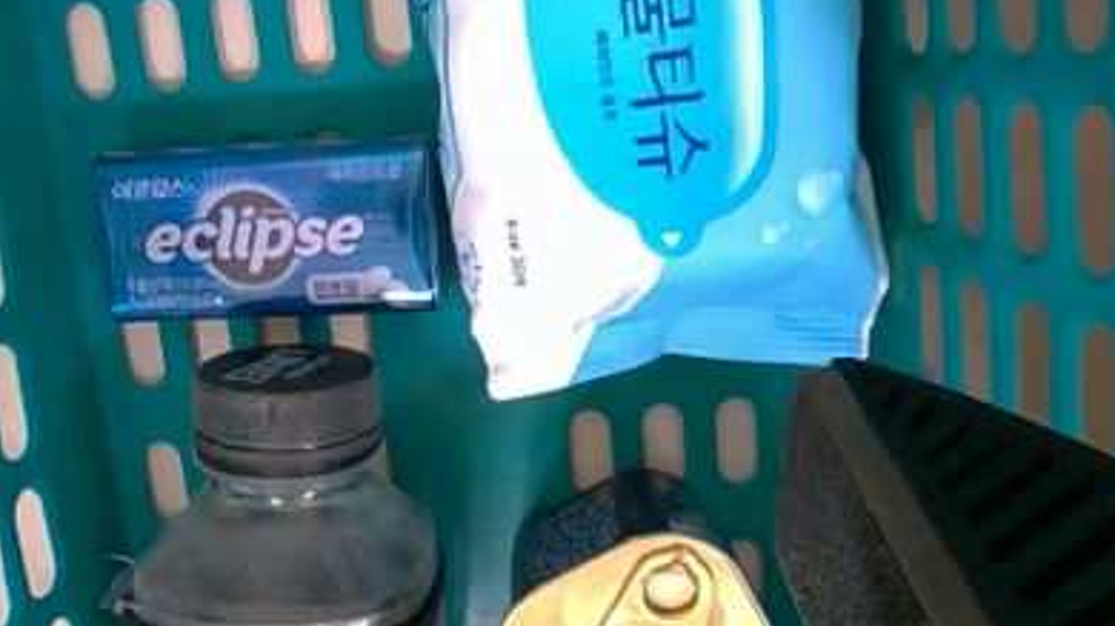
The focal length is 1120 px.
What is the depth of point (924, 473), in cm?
9.5
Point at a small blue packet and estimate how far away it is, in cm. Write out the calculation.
Location: (275, 227)
Opposite edges: (103, 238), (434, 225)
Size in pixels = √((434 − 103)² + (238 − 225)²) = 331 px
Real size ≈ 7.5 cm
Distance = focal length × real size ÷ size in pixels = 1120 × 7.5 ÷ 331 = 25.4 cm
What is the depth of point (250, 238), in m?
0.247
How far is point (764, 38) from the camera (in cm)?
20.3
